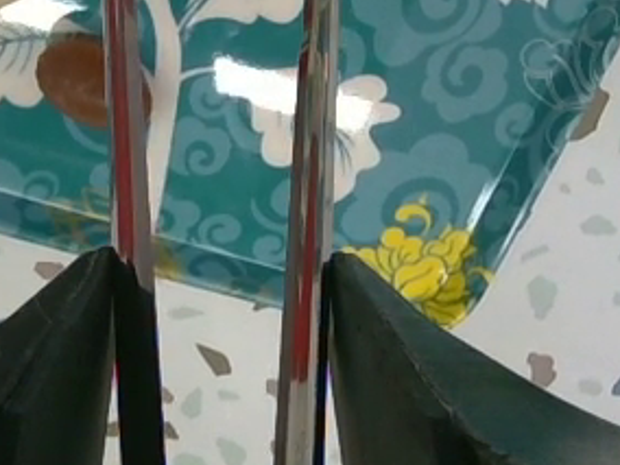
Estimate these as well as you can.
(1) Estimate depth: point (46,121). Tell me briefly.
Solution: Depth: 0.268 m.
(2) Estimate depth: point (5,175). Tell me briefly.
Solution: Depth: 0.274 m.
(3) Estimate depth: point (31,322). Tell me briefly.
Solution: Depth: 0.107 m.
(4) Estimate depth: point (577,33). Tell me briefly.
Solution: Depth: 0.286 m.
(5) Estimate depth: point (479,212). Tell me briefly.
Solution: Depth: 0.313 m.
